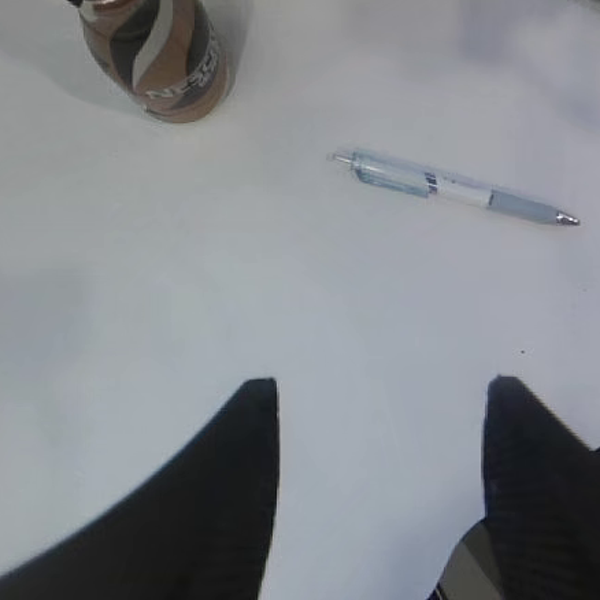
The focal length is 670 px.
[INFO] measured fingertip distance to the pen at pixel column 374, row 169 (centimeters): 28.3
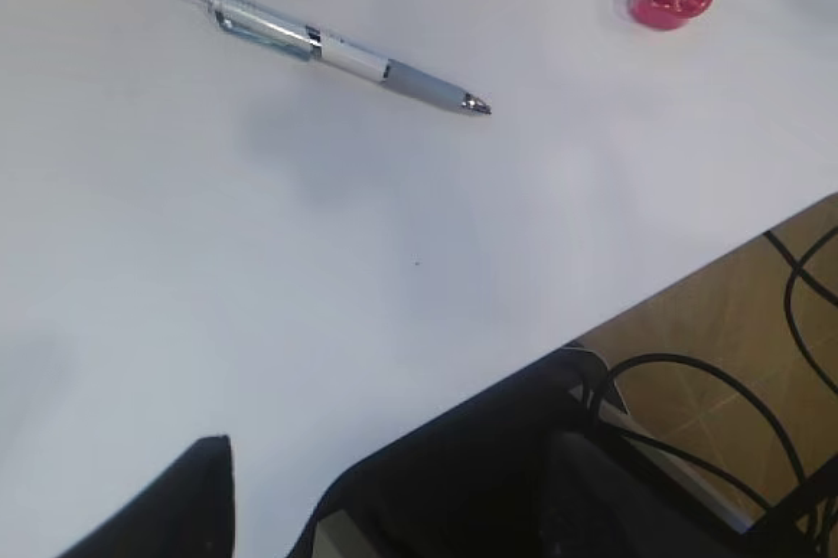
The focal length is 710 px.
[INFO] measured fingertip distance to the pen (centimeters): 26.3
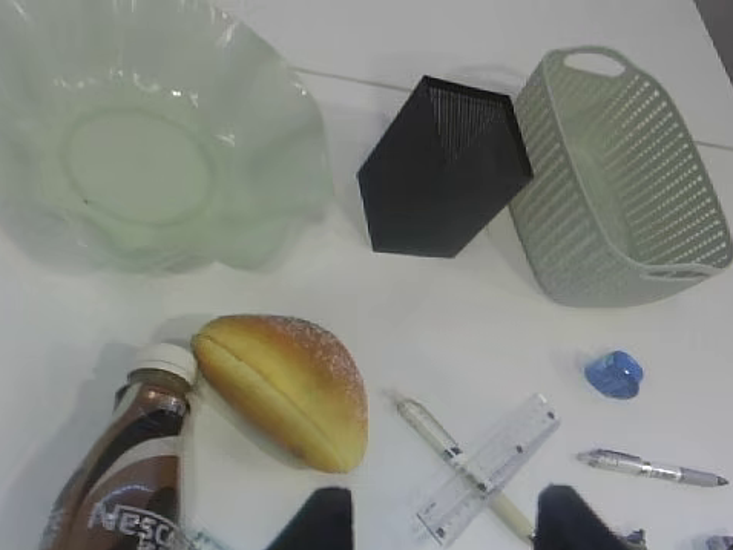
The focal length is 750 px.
[INFO] measured fingertip distance to the bread (centimeters): 29.9
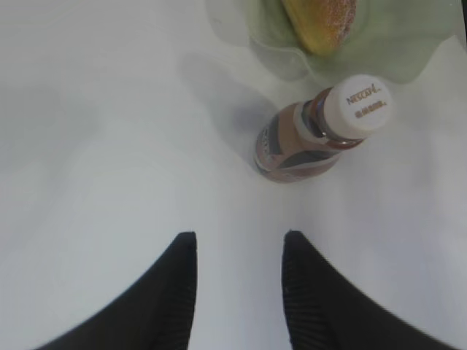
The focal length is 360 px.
[INFO] measured fingertip distance to the bottle (centimeters): 12.7
